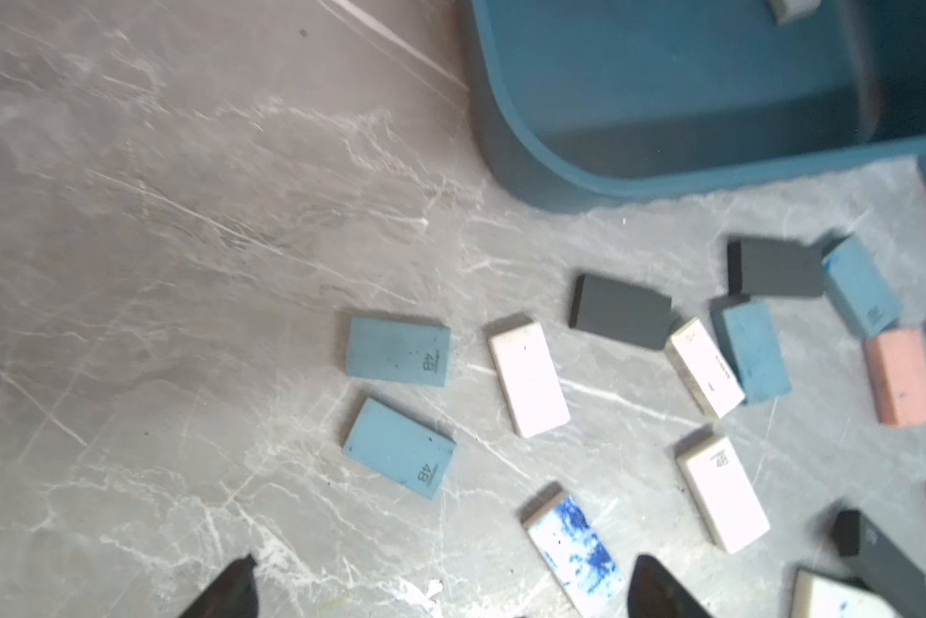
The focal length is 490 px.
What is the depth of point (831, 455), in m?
0.245
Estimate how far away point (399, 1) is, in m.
0.244
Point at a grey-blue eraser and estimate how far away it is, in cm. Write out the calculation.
Location: (396, 351)
Opposite edges: (348, 345), (448, 357)
Apparent span = sqrt((448 - 348)^2 + (357 - 345)^2) = 101 px
Physical span: about 4.4 cm
Depth = focal length * physical span / apparent span = 490 * 4.4 / 101 = 21.3 cm
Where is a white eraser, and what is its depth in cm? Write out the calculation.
Location: (518, 347)
Opposite edges: (502, 388), (555, 371)
Apparent span = sqrt((555 - 502)^2 + (388 - 371)^2) = 56 px
Physical span: about 2.5 cm
Depth = focal length * physical span / apparent span = 490 * 2.5 / 56 = 21.9 cm
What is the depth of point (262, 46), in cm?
23.2
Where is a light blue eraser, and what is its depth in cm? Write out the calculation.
Location: (865, 299)
Opposite edges: (832, 249), (884, 330)
Apparent span = sqrt((884 - 832)^2 + (330 - 249)^2) = 96 px
Physical span: about 4.6 cm
Depth = focal length * physical span / apparent span = 490 * 4.6 / 96 = 23.5 cm
